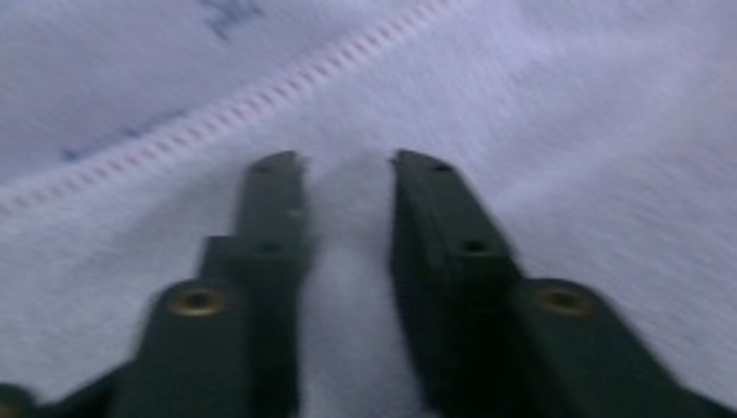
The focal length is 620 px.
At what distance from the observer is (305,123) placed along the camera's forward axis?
0.447ft

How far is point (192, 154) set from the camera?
0.118m

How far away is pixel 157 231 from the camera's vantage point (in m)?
0.104

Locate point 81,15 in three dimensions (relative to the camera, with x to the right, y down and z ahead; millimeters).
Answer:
(-61, -41, 122)

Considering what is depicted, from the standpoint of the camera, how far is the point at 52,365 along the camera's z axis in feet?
0.282

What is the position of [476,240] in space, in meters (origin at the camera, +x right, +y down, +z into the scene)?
(0.013, 0.004, 0.081)

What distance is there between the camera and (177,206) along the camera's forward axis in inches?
4.30

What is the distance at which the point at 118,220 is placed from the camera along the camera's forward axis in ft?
0.329

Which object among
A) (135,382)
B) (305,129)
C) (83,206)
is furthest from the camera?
(305,129)

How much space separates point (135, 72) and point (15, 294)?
0.057m

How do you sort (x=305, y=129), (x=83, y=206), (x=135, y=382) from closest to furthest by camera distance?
(x=135, y=382), (x=83, y=206), (x=305, y=129)

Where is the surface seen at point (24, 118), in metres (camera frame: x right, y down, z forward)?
(-0.065, -0.017, 0.108)

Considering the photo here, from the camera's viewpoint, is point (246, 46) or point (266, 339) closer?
point (266, 339)

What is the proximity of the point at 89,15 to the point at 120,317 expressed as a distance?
2.73 inches

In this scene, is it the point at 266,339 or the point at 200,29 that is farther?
the point at 200,29

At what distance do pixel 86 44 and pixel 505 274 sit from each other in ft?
0.315

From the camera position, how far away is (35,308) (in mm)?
89

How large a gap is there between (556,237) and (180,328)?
89 mm

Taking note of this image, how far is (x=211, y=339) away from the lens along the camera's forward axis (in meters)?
0.064

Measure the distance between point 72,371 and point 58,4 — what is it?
0.078 meters

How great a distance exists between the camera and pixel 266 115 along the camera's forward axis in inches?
5.22

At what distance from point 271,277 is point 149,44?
79 mm

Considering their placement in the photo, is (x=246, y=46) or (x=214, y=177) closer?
(x=214, y=177)
